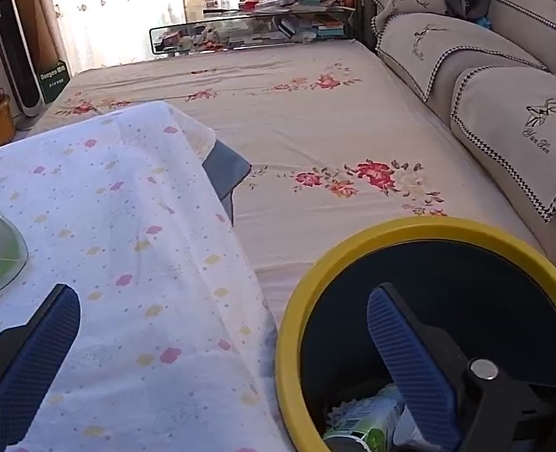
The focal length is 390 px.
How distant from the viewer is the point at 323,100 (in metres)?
1.53

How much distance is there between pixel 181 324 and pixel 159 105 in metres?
0.22

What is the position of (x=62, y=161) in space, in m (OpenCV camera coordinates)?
(-0.174, -0.050, 0.275)

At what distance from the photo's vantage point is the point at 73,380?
0.16m

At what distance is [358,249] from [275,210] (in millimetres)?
757

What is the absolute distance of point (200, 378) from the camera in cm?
16.5

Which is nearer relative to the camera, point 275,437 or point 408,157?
point 275,437

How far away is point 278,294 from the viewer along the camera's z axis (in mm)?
825

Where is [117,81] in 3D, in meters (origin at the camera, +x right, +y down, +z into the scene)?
(-0.880, -0.799, 1.896)

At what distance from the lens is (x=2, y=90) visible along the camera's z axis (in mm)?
1811

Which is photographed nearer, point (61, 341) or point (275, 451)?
point (61, 341)

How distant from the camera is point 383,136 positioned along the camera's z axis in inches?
51.50

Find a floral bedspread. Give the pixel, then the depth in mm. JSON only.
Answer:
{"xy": [319, 126], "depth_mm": 1364}

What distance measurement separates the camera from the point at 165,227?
0.23m

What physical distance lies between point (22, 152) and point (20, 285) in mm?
143

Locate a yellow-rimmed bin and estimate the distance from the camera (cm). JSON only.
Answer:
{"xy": [352, 259], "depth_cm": 28.5}

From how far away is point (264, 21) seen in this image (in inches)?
82.67

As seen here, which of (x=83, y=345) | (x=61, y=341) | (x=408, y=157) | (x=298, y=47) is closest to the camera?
(x=61, y=341)

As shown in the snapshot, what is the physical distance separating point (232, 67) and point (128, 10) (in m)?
1.04
